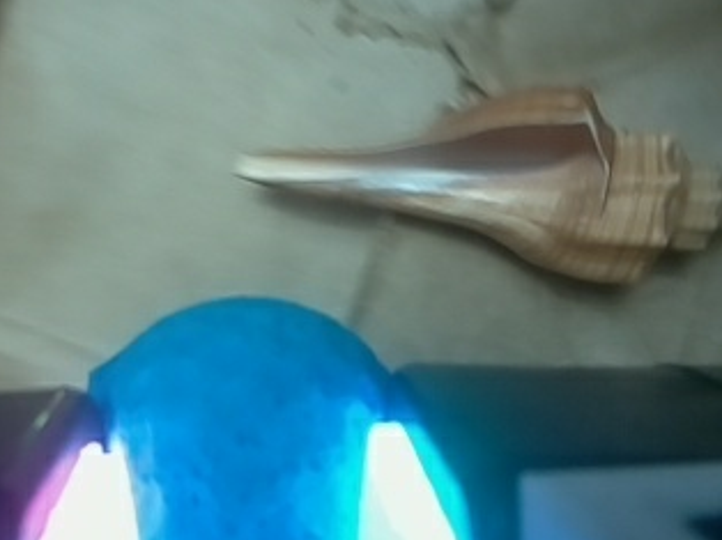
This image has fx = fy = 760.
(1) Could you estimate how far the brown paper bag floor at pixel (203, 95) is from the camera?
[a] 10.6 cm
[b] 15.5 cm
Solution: [b] 15.5 cm
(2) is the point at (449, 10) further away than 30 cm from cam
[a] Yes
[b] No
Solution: [b] No
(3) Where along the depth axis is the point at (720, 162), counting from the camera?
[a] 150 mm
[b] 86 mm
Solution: [a] 150 mm
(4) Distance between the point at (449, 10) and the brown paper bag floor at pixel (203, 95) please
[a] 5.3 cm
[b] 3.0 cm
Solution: [a] 5.3 cm
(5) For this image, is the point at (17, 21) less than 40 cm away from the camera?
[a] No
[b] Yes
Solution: [b] Yes
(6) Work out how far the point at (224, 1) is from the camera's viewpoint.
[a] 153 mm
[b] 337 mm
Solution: [a] 153 mm
